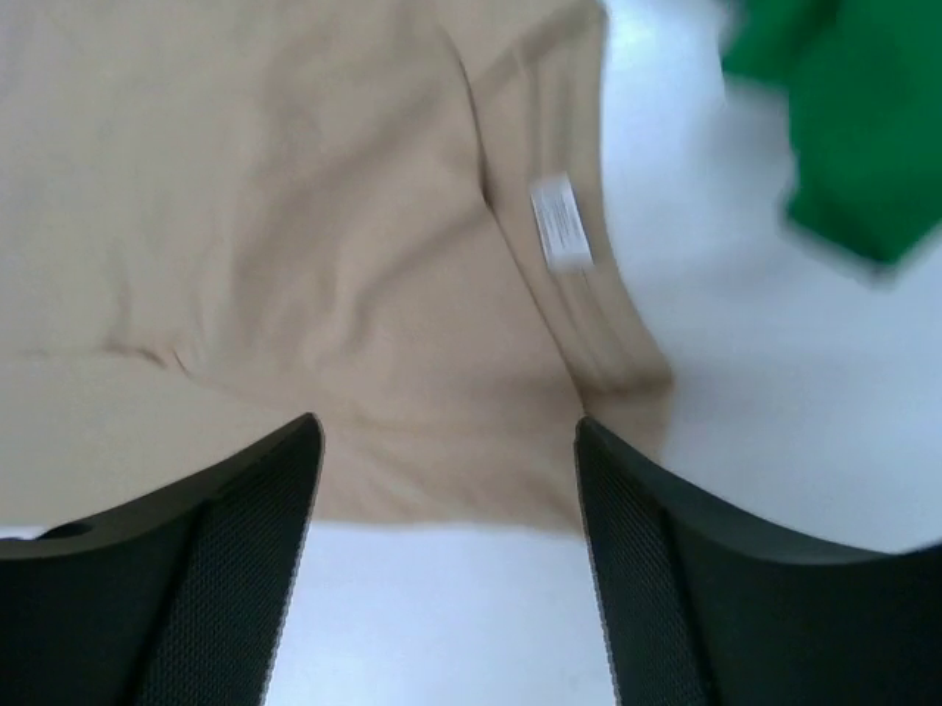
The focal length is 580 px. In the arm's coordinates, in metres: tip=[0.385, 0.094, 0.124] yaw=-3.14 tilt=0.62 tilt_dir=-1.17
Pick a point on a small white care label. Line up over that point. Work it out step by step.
Small white care label: pixel (567, 250)
Where the gripper would land: (525, 322)
Error right in the image ≈ 0.016 m
Error up in the image ≈ 0.032 m
Image right, in the arm's axes = (cos(yaw), sin(yaw)) = (cos(-3.14), sin(-3.14)) = (-1.000, -0.002)
Image up, in the arm's axes = (-sin(yaw), cos(yaw)) = (0.002, -1.000)
Move = error right × image right + error up × image up = 0.016 × (-1.000, -0.002) + 0.032 × (0.002, -1.000) = (-0.016, -0.032) m
Target = tip + move = (0.385, 0.094) + (-0.016, -0.032) = (0.369, 0.062) m
Length of the move = √((-0.016)² + (-0.032)²) = 0.036 m
Lined up to begin with (within 0.02 m)? 0.036 ≥ 0.02, so no
